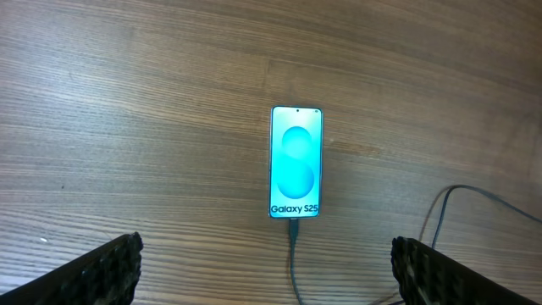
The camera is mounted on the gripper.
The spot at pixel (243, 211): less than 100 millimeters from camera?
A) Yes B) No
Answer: B
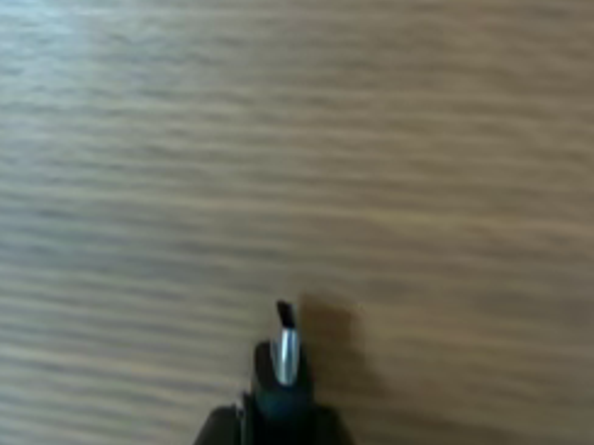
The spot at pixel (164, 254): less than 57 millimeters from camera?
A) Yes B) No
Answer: B
